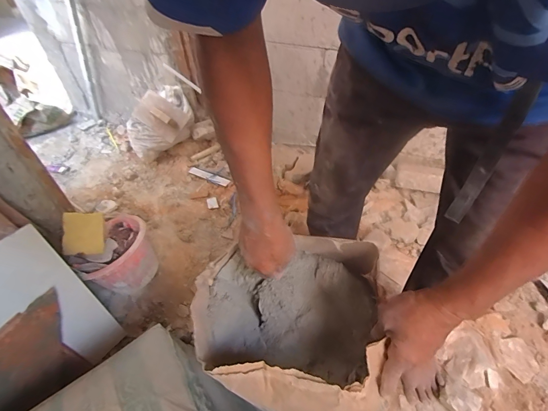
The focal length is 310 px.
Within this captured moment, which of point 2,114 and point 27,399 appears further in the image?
point 2,114

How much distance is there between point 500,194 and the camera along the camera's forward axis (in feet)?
1.617

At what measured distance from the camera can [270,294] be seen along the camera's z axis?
1.743ft

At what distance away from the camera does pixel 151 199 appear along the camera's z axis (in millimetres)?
1425

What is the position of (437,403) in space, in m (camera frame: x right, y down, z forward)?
(0.398, 0.483, 0.765)

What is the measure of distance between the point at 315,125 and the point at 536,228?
125.0 centimetres

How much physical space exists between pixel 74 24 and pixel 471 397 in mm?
1994

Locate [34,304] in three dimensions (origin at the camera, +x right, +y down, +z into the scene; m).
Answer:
(-0.534, 0.220, 0.701)

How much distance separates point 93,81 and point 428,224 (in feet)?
5.799

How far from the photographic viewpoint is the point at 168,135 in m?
1.470

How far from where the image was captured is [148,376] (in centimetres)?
50.9

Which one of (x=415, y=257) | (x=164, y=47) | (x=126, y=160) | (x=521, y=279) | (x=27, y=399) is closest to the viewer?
(x=521, y=279)

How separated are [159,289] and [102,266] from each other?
18.0 cm

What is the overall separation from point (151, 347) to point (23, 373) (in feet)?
1.126

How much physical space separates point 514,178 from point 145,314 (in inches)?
35.05

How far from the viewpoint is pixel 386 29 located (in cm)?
27.7

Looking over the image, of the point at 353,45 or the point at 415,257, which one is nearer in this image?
the point at 353,45

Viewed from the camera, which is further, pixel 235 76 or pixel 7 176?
pixel 7 176

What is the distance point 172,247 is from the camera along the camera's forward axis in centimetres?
113.0

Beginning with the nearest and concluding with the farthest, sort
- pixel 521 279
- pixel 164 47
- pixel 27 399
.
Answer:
pixel 521 279
pixel 27 399
pixel 164 47

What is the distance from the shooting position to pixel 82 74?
163.5cm

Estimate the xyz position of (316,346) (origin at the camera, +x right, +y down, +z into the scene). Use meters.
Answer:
(0.066, 0.221, 0.494)

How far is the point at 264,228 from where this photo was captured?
433 millimetres
